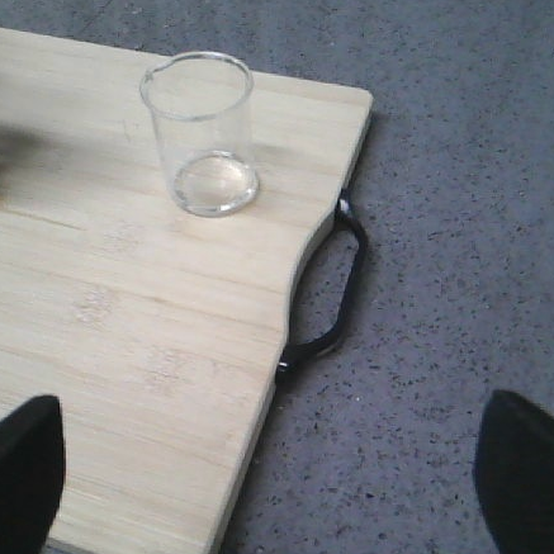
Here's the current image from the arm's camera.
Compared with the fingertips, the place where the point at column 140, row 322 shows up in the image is higher.
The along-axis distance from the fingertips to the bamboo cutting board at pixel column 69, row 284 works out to 156 millimetres.
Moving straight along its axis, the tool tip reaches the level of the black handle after 126 millimetres.
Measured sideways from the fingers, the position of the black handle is 8 millimetres to the right.
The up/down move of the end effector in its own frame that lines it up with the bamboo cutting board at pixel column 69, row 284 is 32 millimetres down.
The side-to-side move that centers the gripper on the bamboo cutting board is 91 millimetres to the left.
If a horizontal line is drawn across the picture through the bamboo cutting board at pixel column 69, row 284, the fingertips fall below it.
